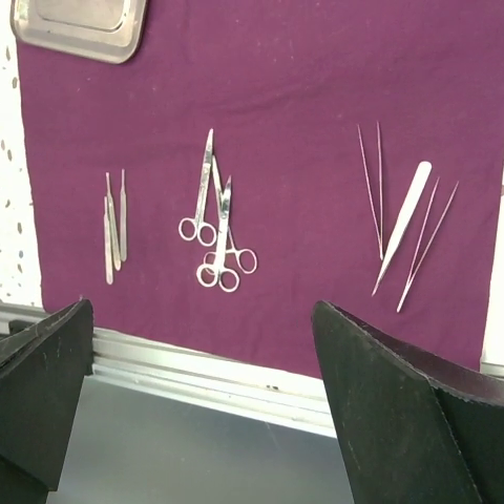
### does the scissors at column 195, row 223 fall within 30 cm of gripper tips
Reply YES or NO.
NO

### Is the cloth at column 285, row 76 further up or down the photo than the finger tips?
up

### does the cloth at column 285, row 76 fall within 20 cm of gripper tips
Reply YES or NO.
NO

